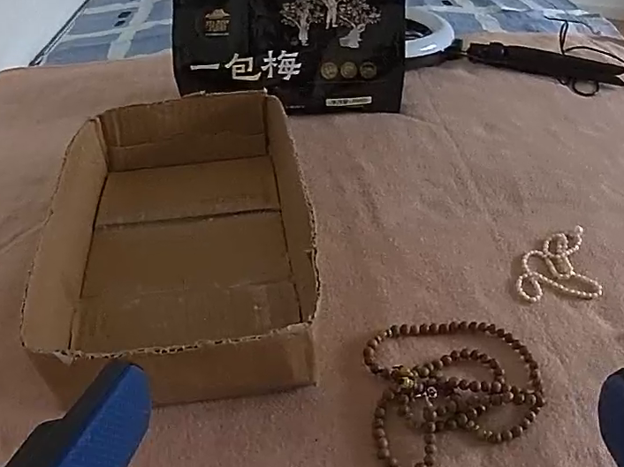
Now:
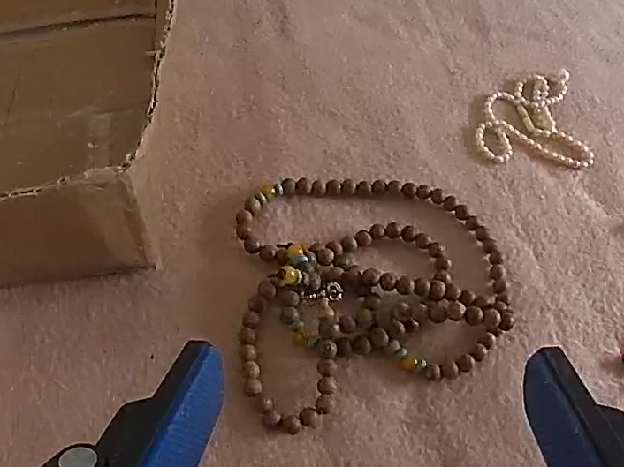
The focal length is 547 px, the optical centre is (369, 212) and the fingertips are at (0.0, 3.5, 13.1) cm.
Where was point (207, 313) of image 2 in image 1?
[350, 412]
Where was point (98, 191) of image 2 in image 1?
[293, 338]
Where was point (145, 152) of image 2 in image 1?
[318, 313]
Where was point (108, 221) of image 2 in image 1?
[295, 357]
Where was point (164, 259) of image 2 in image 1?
[319, 380]
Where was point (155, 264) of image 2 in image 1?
[315, 383]
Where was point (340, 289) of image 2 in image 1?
[435, 391]
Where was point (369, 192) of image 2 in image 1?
[447, 330]
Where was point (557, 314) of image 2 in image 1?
[577, 398]
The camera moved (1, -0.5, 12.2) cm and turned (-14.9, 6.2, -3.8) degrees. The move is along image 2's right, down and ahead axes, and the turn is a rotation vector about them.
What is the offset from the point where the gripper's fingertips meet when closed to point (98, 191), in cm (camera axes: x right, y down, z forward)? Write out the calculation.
Same point in image 1: (293, 338)
Lens distortion: too large to triangulate
Estimated depth ≈ 14.5 cm
Right of the camera ≈ -7.9 cm
Down from the camera ≈ -0.6 cm
Offset = (right, down, depth) - fingertips = (-7.9, -0.6, 14.5) - (0.0, 3.5, 13.1) = (-7.9, -4.1, 1.4) cm
Between the fingers? no
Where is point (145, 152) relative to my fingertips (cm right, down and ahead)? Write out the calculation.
Same point in image 1: (318, 313)
Lens distortion: too large to triangulate
Estimated depth ≈ 15.5 cm
Right of the camera ≈ -6.8 cm
Down from the camera ≈ -1.8 cm
Offset = (right, down, depth) - fingertips = (-6.8, -1.8, 15.5) - (0.0, 3.5, 13.1) = (-6.8, -5.3, 2.4) cm
Between the fingers? no
